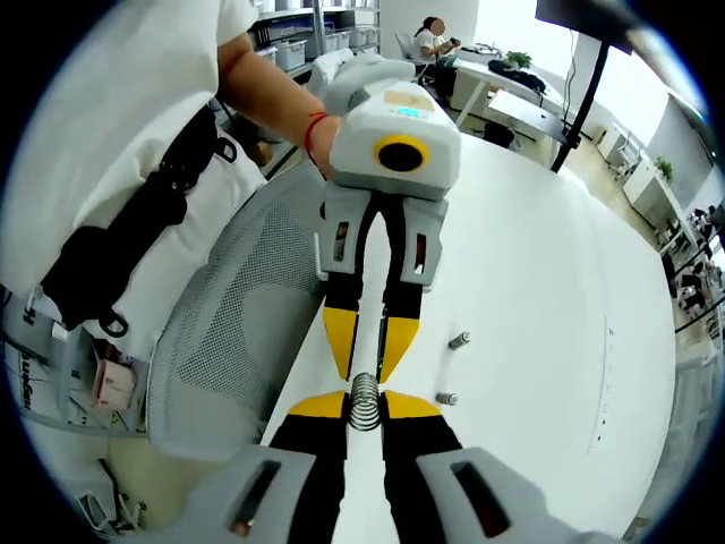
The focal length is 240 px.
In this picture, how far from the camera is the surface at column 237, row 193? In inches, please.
9.4 in
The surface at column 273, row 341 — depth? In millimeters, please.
326 mm
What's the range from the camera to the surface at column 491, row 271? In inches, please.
14.7 in
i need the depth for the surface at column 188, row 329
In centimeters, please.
22.3 cm
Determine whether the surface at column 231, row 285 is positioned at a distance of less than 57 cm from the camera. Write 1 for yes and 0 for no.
1
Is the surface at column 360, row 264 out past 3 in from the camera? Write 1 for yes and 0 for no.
1
